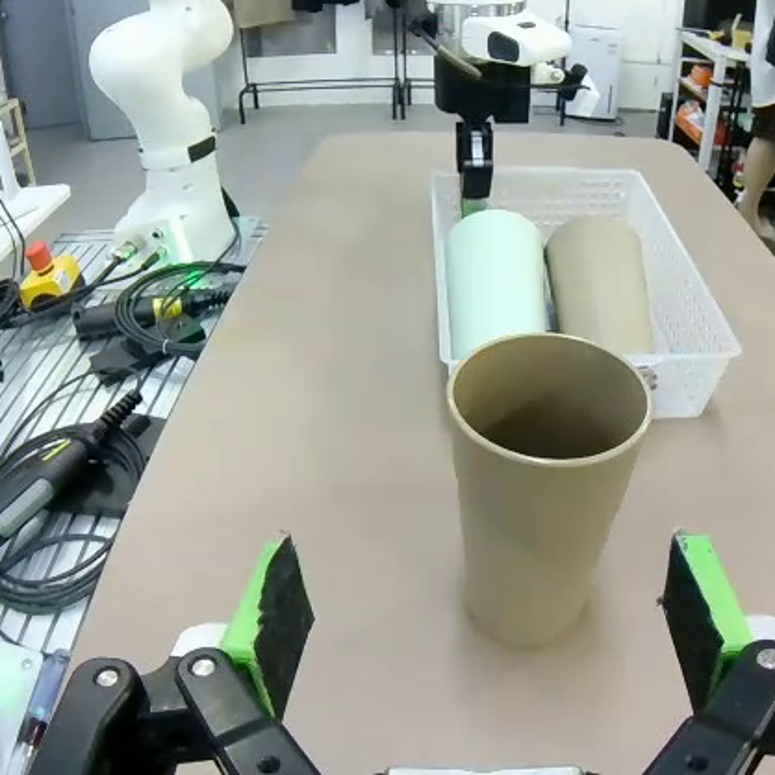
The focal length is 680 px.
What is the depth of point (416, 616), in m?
0.365
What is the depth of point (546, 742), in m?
0.304
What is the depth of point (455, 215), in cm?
64.6
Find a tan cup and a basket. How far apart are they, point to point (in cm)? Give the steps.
Tan cup: pixel (547, 412), depth ≈ 33.3 cm
Basket: pixel (675, 381), depth ≈ 46.7 cm
Difference in the image plane ≈ 10.6 cm
Depth difference = 46.7 - 33.3 = 13.4 cm
Total distance = sqrt(difference in the image plane^2 + depth difference^2) = sqrt(10.6^2 + 13.4^2) = 17.1 cm
